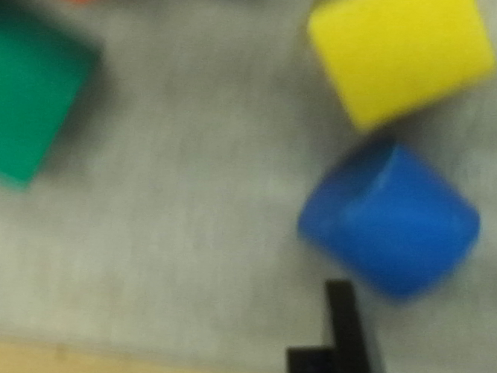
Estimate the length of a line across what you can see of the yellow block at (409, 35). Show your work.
True size ≈ 4.1 cm
Edge pixels: (327, 72), (476, 5)
Size in the image = sqrt((476 - 327)^2 + (72 - 5)^2) = 163 px
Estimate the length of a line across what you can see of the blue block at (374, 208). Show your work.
True size ≈ 5.0 cm
Edge pixels: (330, 173), (452, 269)
Size in the image = sqrt((452 - 330)^2 + (269 - 173)^2) = 155 px
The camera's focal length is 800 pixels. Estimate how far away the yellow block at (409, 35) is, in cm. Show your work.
Depth = focal length * true size / size in the image = 800 * 4.1 / 163 = 20.1 cm
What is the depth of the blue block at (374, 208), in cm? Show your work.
Depth = focal length * true size / size in the image = 800 * 5.0 / 155 = 25.8 cm
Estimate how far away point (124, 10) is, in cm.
23.8
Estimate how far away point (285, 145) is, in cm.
26.6
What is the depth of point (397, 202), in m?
0.244
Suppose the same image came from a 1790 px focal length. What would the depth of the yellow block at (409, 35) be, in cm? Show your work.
Depth = focal length * true size / size in the image = 1790 * 4.1 / 163 = 45.0 cm
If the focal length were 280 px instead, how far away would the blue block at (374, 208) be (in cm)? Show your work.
Depth = focal length * true size / size in the image = 280 * 5.0 / 155 = 9.0 cm
